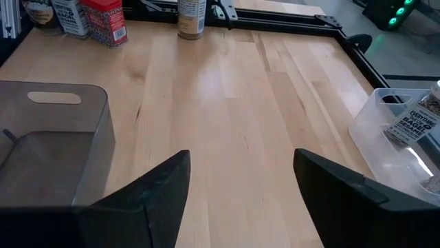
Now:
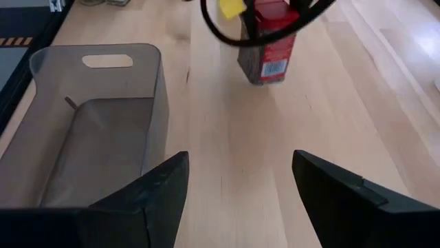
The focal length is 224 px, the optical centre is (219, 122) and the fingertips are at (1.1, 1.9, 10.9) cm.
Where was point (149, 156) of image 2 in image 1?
[82, 190]
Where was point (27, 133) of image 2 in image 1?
out of view
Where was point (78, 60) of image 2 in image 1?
[23, 95]
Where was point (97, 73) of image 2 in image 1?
[43, 108]
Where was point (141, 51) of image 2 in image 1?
[88, 91]
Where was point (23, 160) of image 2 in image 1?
out of view
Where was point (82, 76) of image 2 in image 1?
[26, 109]
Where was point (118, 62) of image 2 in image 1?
[65, 99]
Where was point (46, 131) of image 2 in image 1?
out of view
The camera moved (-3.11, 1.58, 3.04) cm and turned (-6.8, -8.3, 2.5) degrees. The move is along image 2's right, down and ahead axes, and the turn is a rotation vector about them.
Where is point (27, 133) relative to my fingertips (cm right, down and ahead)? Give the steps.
Same point in image 1: out of view, so can't triangulate
Depth ≈ 21.8 cm
Right of the camera ≈ -18.9 cm
Down from the camera ≈ 1.1 cm
From the fingertips = (right, down, depth) − fingertips = (-18.9, 1.1, 21.8) − (1.1, 1.9, 10.9) = (-20.0, -0.8, 10.9) cm
Between the fingers? no
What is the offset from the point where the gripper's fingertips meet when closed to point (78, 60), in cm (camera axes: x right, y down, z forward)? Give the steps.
Same point in image 1: (23, 95)
Lens distortion: small
Without the rotation = (23, 95) rotated by (6.8, 8.3, -2.5) degrees = (70, 79)
Parallax in y = 79 − 60 = 19 px
Pixels from centre = 79 − 122 = -43 px
Depth = (focal length × move down − pixels from centre × move ahead) ÷ parallax = (224 × 1.58 − (-43) × 3.04) ÷ 19 = (353.92 − (-130.72)) ÷ 19 = 484.64 ÷ 19 = 25.5 cm
Right of the camera ≈ -16.2 cm
Down from the camera ≈ -7.2 cm
From the fingertips = (right, down, depth) − fingertips = (-16.2, -7.2, 25.5) − (1.1, 1.9, 10.9) = (-17.3, -9.1, 14.6) cm
Between the fingers? no
